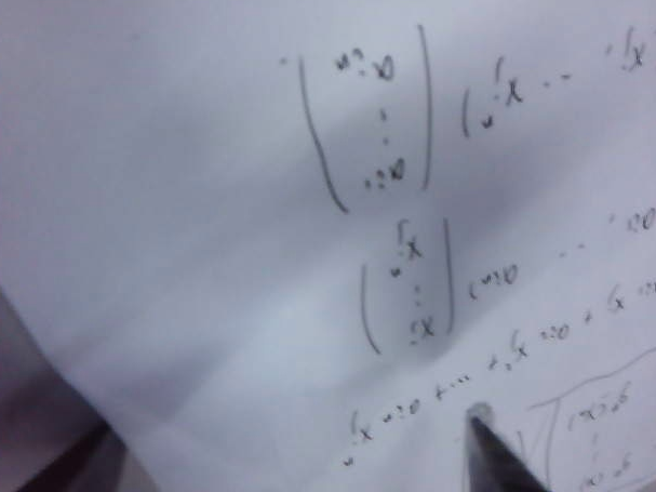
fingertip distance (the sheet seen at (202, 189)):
4.8 centimeters
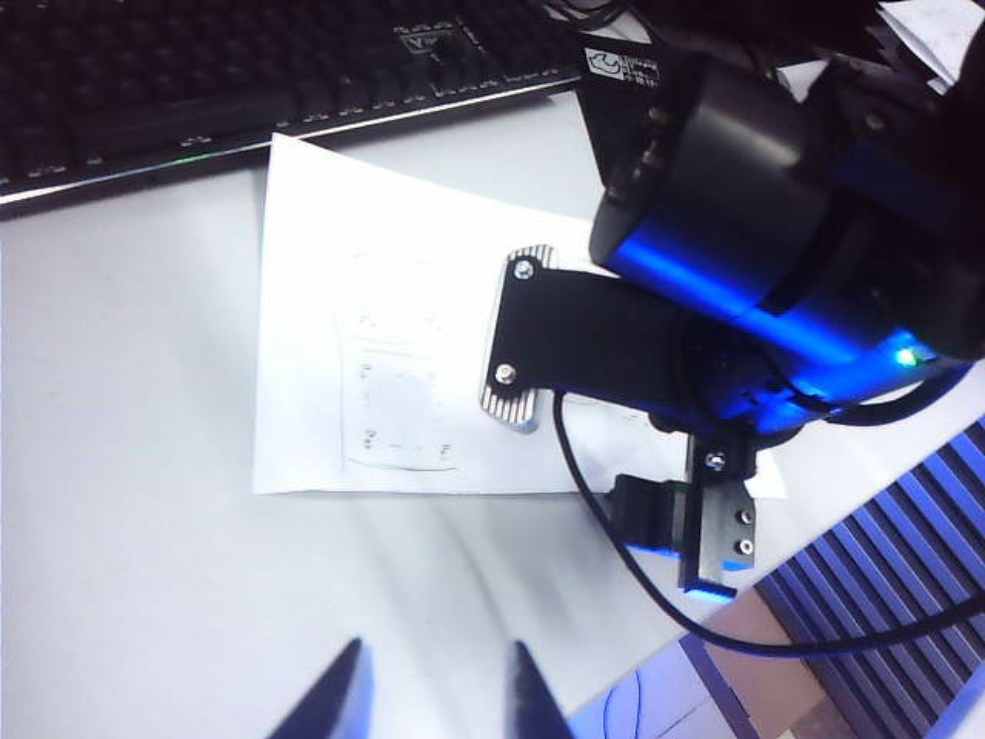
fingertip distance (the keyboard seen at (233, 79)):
36.5 centimeters
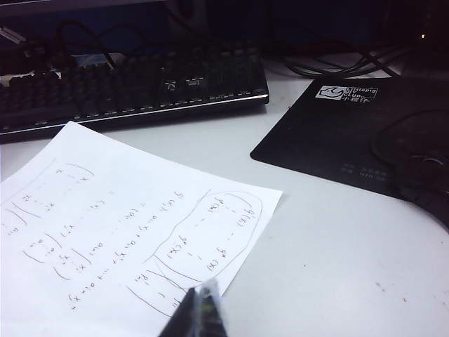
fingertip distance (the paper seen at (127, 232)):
20.2 centimeters
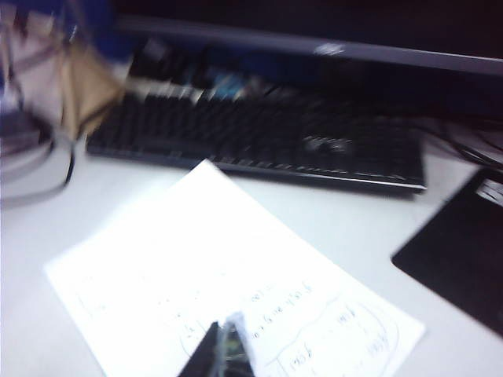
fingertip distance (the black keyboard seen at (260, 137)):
36.0 centimeters
